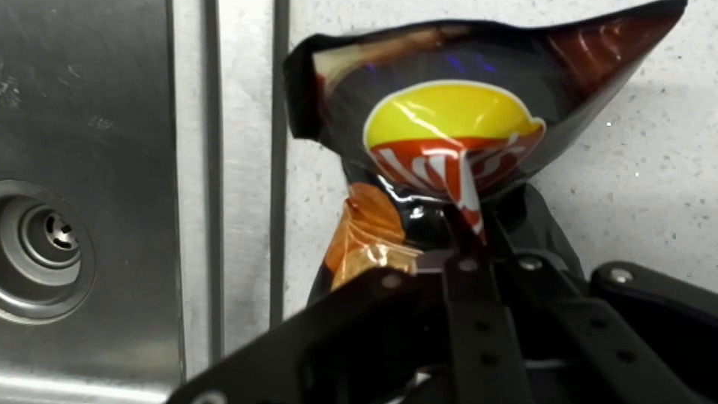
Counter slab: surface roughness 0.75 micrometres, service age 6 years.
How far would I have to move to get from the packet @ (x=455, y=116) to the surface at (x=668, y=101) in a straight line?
14.6 centimeters
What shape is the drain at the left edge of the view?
The drain is round.
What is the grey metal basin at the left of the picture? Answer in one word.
Sink
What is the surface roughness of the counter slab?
0.75 micrometres
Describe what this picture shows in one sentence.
A black gripper is at a shiny dark snack bag with a yellow and red logo, on a speckled pale counter beside a metal sink.
